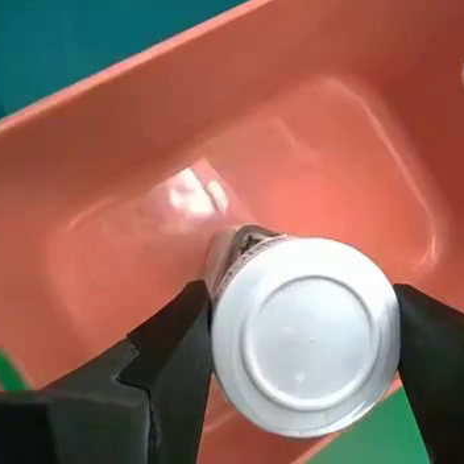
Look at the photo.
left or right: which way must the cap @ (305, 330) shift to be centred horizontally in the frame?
left
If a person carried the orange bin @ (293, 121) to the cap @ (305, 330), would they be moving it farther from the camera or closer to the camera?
closer
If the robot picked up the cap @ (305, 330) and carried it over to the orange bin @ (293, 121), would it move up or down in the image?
up
